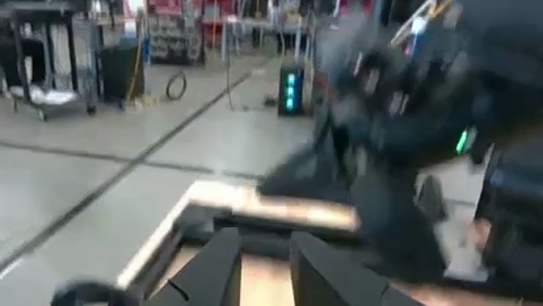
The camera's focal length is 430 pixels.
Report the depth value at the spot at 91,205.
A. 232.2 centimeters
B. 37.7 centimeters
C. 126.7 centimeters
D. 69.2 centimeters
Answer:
A
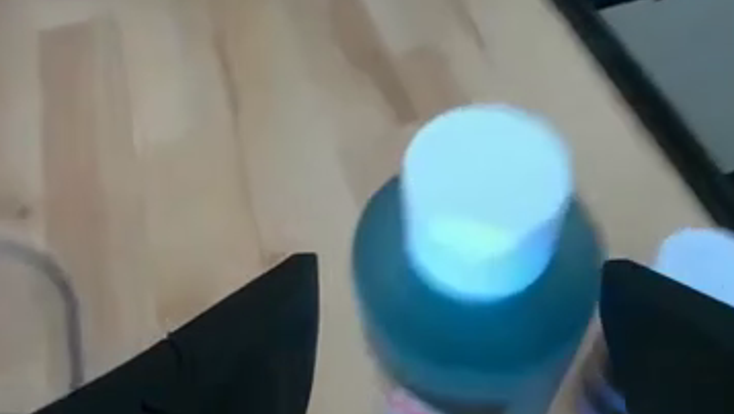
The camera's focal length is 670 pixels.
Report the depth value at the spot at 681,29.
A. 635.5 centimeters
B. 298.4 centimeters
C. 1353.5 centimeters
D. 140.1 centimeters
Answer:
D
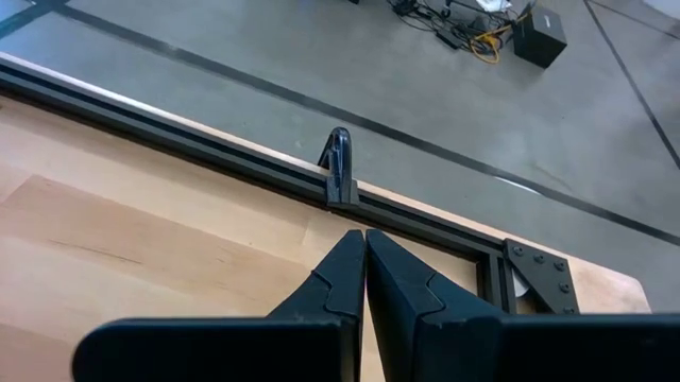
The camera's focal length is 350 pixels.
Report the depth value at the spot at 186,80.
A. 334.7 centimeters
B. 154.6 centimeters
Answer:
B
